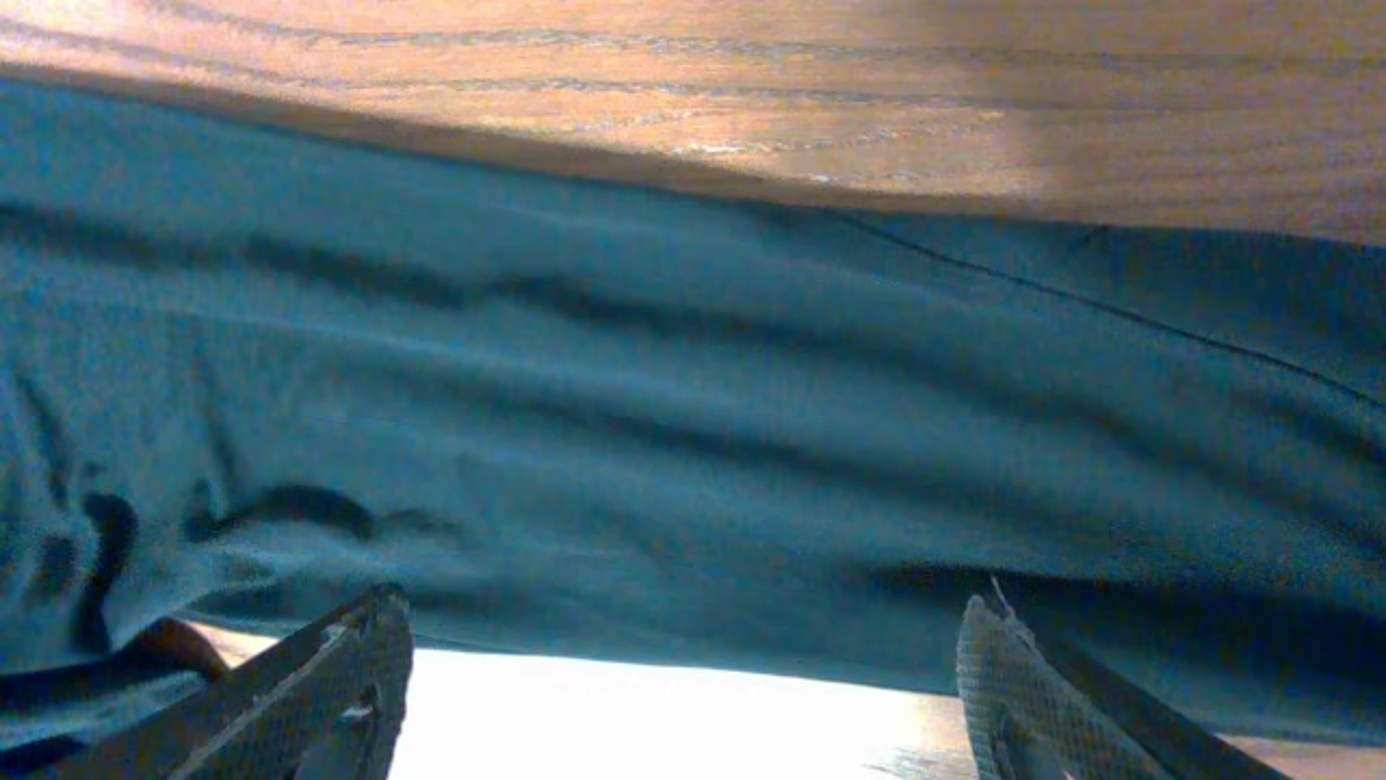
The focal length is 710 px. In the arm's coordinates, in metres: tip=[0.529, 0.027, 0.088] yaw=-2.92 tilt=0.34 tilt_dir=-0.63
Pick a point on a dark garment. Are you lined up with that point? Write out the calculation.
Dark garment: at (689, 425)
Where the gripper would land: (769, 456)
Error right in the picture ≈ -0.022 m
Error up in the picture ≈ 0.007 m
Picture right, in the arm's axes = (cos(yaw), sin(yaw)) = (cos(-2.92), sin(-2.92)) = (-0.976, -0.220)
Picture up, in the arm's axes = (-sin(yaw), cos(yaw)) = (0.220, -0.976)
Move = error right × picture right + error up × picture up = -0.022 × (-0.976, -0.220) + 0.007 × (0.220, -0.976) = (0.023, -0.002) m
Target = tip + move = (0.529, 0.027) + (0.023, -0.002) = (0.552, 0.025) m
Length of the move = √(0.023² + (-0.002)²) = 0.023 m
Lined up (within 0.02 m)? 0.023 ≥ 0.02, so no
